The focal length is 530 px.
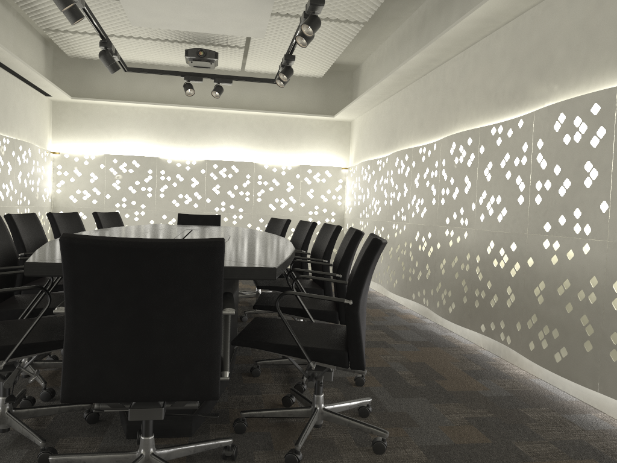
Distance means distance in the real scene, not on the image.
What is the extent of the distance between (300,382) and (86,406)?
0.91 metres

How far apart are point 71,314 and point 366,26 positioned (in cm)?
464

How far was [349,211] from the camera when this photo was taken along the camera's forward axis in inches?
275

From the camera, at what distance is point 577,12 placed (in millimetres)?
2616

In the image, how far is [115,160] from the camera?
21.6ft

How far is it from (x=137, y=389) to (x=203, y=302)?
0.29 m

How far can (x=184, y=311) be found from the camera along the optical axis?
144 cm

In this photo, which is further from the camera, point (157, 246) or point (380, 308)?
point (380, 308)

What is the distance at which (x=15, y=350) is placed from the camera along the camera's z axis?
166 cm

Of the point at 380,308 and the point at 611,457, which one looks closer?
the point at 611,457

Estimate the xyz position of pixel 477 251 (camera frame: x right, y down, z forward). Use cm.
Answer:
(107, 13, 338)

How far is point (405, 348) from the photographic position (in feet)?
10.9

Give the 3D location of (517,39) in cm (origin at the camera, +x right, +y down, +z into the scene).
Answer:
(123, -113, 314)

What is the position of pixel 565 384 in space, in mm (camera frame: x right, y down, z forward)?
(1257, 750, 2614)

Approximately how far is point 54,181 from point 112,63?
8.89ft

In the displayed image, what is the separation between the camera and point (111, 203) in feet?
21.2

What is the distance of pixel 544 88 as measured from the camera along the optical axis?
9.40 feet

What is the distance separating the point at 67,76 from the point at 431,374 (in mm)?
5720

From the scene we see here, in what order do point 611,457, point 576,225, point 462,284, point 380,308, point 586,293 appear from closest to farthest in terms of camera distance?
point 611,457 < point 586,293 < point 576,225 < point 462,284 < point 380,308

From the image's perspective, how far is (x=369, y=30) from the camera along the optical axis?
5396 millimetres

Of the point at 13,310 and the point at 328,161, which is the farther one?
the point at 328,161

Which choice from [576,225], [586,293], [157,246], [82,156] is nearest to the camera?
[157,246]

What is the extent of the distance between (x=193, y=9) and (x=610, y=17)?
2.50 metres
